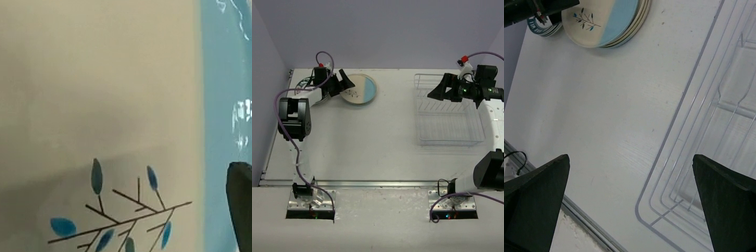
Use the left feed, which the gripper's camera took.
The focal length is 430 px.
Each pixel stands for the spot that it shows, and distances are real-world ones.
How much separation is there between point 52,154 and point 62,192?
0.047 feet

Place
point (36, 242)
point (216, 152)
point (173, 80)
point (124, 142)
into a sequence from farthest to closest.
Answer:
point (216, 152)
point (173, 80)
point (124, 142)
point (36, 242)

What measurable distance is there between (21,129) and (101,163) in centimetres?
3.9

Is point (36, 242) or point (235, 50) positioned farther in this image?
point (235, 50)

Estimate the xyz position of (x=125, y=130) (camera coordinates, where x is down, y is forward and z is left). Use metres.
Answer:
(0.002, 0.171, 0.000)

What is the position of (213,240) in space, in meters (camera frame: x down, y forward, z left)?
(0.059, 0.221, -0.045)

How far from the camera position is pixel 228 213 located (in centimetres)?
23.2

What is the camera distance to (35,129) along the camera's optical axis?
0.456 ft

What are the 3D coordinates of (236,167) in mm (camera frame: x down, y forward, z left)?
(14, 144, -37)

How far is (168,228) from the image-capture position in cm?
19.4

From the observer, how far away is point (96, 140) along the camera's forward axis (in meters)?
0.16

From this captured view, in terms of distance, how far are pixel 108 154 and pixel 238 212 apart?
0.05 meters

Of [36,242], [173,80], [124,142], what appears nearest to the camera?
[36,242]

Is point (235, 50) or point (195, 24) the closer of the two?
point (195, 24)

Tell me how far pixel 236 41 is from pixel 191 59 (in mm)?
43

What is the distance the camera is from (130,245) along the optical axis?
17.5 cm

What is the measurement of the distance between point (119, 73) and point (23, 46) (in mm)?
45

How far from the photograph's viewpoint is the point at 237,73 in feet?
0.77

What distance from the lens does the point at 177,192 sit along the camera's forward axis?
19.8 centimetres

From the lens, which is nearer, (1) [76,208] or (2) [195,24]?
(1) [76,208]

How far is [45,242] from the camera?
0.468 feet

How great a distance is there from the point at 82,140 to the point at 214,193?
0.313ft

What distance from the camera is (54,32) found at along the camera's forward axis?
0.14 metres
